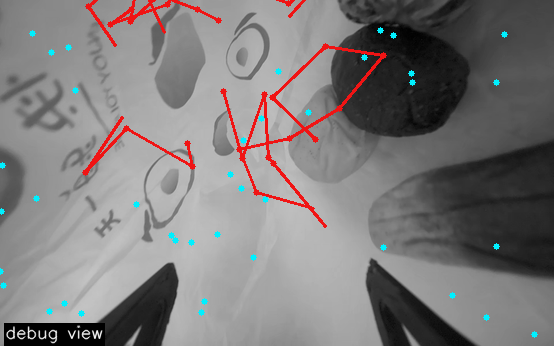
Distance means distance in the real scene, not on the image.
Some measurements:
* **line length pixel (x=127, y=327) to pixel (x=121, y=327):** 0.3 centimetres.
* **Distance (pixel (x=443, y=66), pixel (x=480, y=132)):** 4.4 centimetres.
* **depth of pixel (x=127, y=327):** 6.4 centimetres.
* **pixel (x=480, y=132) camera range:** 10.6 centimetres.
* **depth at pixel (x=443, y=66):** 9.3 centimetres.
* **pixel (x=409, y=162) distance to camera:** 14.6 centimetres.
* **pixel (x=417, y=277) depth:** 16.3 centimetres.
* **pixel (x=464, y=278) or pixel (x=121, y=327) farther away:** Pixel (x=464, y=278).
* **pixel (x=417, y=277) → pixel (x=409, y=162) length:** 9.4 centimetres.
